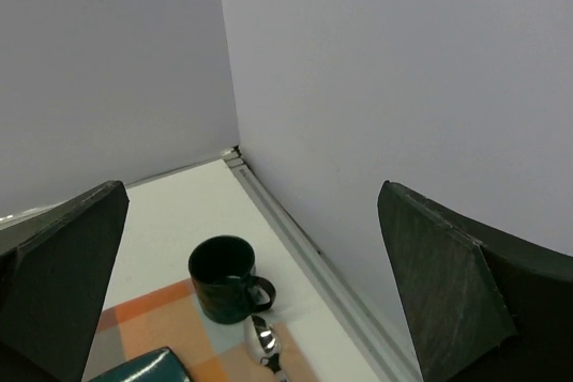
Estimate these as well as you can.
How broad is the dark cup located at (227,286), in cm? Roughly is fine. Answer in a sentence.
The width across the dark cup located at (227,286) works out to 8cm.

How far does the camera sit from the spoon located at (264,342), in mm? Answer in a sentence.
In this image, the depth of the spoon located at (264,342) is roughly 515mm.

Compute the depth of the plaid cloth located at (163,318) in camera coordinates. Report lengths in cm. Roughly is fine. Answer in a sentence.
The z-distance from the camera to the plaid cloth located at (163,318) is 58cm.

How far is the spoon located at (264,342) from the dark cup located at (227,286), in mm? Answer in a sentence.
The actual distance between the spoon located at (264,342) and the dark cup located at (227,286) is close to 81mm.

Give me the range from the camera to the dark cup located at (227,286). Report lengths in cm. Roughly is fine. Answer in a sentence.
The range from the camera to the dark cup located at (227,286) is 53cm.

